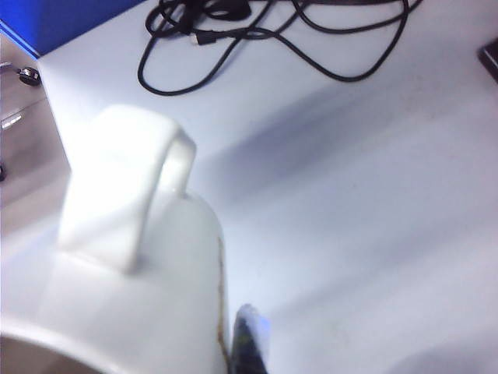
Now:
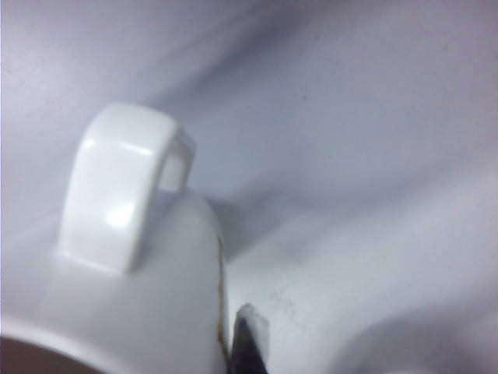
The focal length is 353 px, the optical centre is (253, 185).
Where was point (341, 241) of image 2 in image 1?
[385, 289]
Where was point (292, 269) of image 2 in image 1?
[349, 308]
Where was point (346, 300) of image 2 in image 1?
[390, 335]
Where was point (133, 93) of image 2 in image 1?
[244, 182]
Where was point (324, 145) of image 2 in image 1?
[370, 220]
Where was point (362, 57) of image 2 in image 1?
[395, 164]
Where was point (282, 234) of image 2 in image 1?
[341, 281]
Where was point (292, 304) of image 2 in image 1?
[349, 335]
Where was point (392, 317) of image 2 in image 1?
[427, 351]
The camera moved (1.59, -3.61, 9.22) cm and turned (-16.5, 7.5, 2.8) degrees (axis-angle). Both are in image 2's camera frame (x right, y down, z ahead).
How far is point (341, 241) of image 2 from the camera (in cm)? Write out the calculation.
In image 1: (385, 289)
Lens distortion: small
With the camera's turn undone = (385, 289) rotated by (16.5, -7.5, -2.8) degrees = (333, 178)
Disparity in y = 178 - 241 = -63 px
Pixels from centre = 178 - 185 = -7 px
Depth = (focal length · move down - pixels from centre · move ahead) / disparity = (353 · (-3.61) - (-7) · 9.22) / (-63) = (-1274.33 - (-64.54)) / (-63) = -1209.79 / (-63) = 19.2 cm
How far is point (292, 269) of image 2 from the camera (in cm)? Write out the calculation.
In image 1: (349, 308)
Lens distortion: small
With the camera's turn undone = (349, 308) rotated by (16.5, -7.5, -2.8) degrees = (300, 197)
Disparity in y = 197 - 269 = -72 px
Pixels from centre = 197 - 185 = 12 px
Depth = (focal length · move down - pixels from centre · move ahead) / disparity = (353 · (-3.61) - 12 · 9.22) / (-72) = (-1274.33 - 110.64) / (-72) = -1384.97 / (-72) = 19.2 cm
